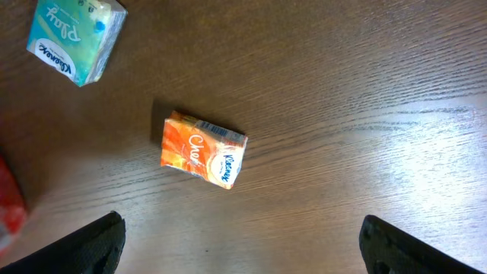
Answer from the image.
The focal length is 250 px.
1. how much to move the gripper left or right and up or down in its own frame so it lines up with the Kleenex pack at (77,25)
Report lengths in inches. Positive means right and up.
[-4.8, 2.8]
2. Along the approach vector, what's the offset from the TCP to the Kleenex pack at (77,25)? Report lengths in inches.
4.9
